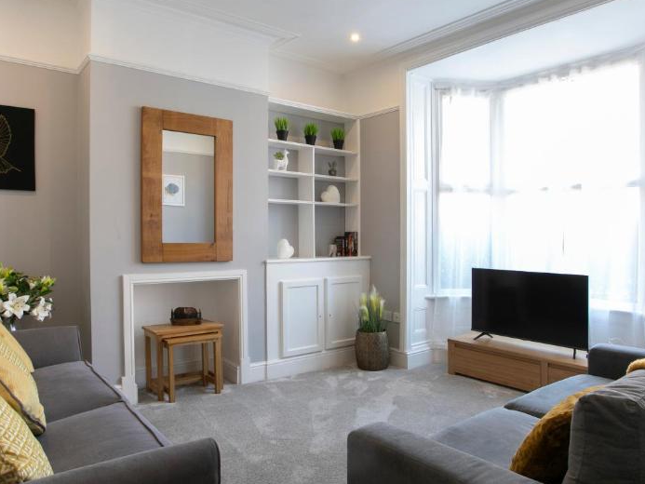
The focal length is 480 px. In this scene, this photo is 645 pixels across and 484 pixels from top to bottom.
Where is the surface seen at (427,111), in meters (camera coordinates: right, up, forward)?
(1.01, 1.27, 4.62)

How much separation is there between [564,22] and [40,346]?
13.2ft

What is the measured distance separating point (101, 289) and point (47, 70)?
1647 millimetres

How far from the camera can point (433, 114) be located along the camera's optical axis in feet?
15.3

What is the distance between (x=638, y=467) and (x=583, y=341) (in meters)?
2.90

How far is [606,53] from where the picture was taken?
3.88m

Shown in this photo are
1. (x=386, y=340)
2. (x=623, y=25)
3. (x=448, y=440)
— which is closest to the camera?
(x=448, y=440)

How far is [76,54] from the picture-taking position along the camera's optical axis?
11.3ft

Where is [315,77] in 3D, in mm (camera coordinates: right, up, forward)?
(-80, 1666, 4776)

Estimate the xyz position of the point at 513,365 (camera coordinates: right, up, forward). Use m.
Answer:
(1.49, -0.96, 3.85)

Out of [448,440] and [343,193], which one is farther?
[343,193]

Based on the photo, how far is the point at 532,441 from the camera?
1.31 m

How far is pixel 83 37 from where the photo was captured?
3.35 m

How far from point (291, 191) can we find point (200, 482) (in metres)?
3.58

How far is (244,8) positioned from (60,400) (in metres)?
2.93

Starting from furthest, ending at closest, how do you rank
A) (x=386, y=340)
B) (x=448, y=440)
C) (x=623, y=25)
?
(x=386, y=340), (x=623, y=25), (x=448, y=440)

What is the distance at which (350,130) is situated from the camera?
16.1 feet

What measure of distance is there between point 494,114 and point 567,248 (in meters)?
1.45

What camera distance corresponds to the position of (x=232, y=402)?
3.45m

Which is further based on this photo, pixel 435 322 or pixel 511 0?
pixel 435 322

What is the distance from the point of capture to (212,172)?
376 centimetres

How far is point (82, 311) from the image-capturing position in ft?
11.4
